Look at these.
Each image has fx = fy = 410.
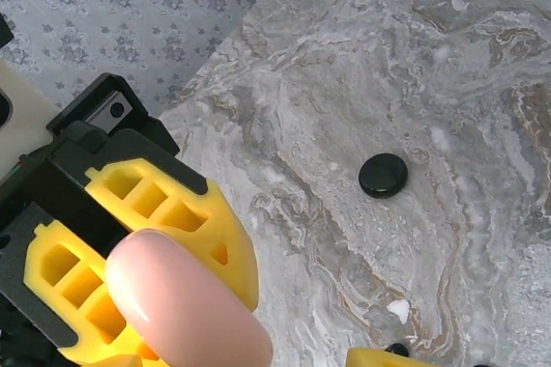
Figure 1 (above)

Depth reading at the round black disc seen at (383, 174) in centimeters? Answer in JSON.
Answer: {"result_cm": 40.7}
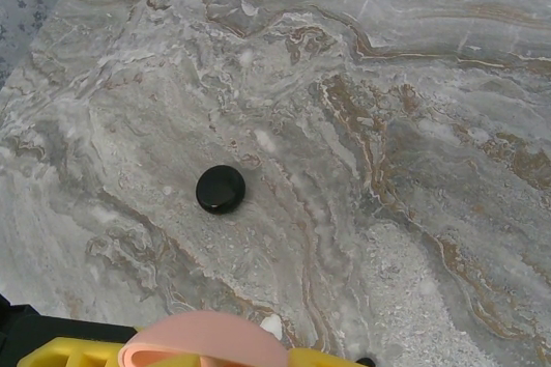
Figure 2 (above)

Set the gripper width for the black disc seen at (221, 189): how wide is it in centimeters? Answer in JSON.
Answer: {"result_cm": 4.8}
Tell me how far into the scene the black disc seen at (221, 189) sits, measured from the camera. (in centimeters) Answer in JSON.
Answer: {"result_cm": 38.1}
